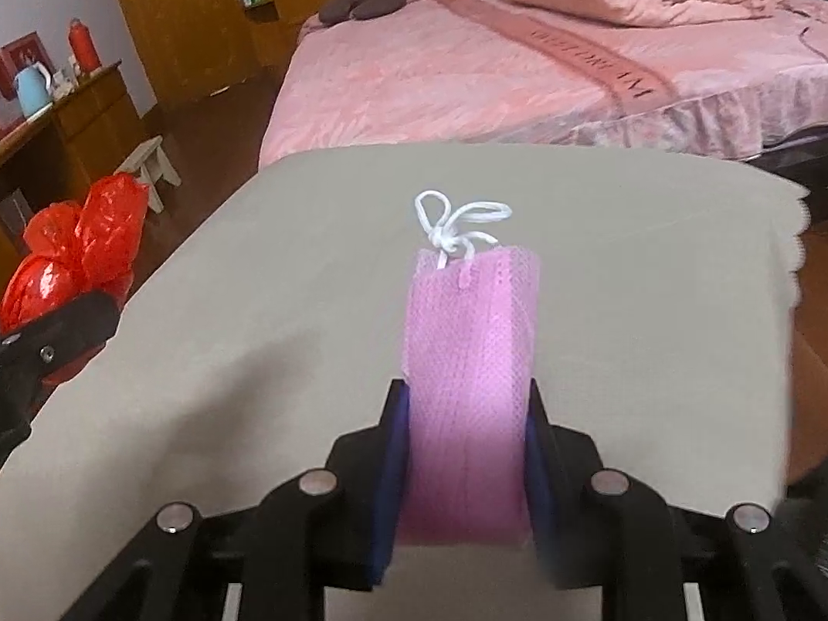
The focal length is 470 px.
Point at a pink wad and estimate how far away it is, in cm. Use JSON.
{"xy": [471, 312], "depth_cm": 11.7}
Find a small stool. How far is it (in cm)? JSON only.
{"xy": [150, 165], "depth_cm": 174.7}
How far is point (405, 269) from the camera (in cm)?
35.5
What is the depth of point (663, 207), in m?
0.355
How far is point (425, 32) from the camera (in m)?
1.167
